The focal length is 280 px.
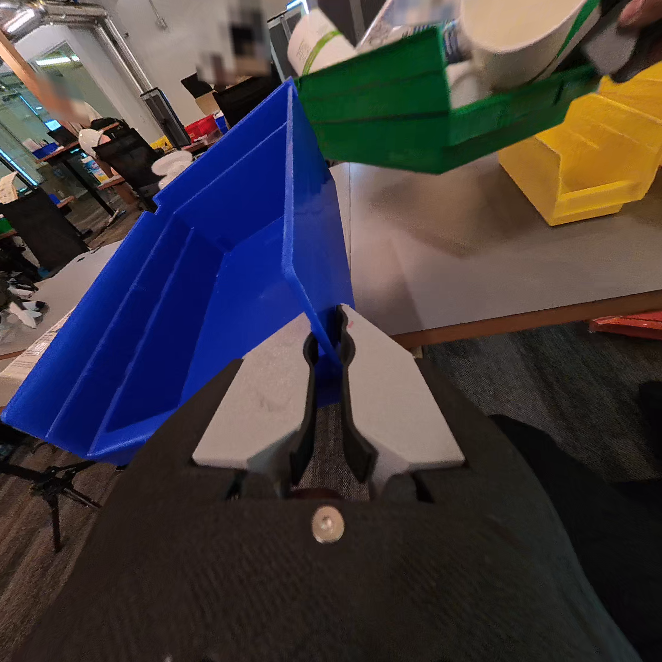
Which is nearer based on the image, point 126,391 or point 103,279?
point 126,391

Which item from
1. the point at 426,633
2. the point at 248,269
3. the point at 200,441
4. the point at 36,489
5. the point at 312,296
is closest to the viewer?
the point at 426,633

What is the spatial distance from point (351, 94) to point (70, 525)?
6.121 feet

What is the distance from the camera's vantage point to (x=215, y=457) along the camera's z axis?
6.5 cm

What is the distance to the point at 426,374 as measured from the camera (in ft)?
0.29

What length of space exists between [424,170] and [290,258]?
0.25 metres

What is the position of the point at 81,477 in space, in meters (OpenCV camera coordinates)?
(-1.245, 0.730, 1.386)

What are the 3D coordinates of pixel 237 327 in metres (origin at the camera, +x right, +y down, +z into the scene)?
(-0.087, -0.004, 0.257)

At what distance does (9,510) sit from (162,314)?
2083 mm

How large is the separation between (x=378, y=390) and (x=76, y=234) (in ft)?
6.90

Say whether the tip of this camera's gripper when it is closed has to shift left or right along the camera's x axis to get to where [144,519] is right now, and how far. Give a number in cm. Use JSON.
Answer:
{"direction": "left", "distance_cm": 3.6}

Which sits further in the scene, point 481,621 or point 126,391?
point 126,391

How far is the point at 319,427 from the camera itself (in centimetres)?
115.7

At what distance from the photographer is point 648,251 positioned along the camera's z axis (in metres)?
0.33

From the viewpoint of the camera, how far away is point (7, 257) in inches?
115.94

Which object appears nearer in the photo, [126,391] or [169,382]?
[126,391]

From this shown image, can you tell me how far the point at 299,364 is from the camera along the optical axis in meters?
0.09

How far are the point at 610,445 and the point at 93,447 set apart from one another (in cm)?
120.7

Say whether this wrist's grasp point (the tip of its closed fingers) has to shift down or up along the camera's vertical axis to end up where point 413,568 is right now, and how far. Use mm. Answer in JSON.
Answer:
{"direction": "down", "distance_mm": 53}

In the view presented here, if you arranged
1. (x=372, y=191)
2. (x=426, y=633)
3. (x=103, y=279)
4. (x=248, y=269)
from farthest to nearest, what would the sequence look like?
(x=372, y=191), (x=248, y=269), (x=103, y=279), (x=426, y=633)

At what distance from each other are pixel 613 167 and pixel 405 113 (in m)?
0.35

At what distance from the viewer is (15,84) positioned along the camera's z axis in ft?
15.64

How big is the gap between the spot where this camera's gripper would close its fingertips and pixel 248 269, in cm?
18.9

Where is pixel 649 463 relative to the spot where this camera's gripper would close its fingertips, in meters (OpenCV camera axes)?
(0.888, 0.385, 0.622)

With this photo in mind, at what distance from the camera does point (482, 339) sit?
1188 mm

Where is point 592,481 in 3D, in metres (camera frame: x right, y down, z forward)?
(0.337, 0.193, 0.358)

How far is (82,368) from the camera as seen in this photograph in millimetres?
192
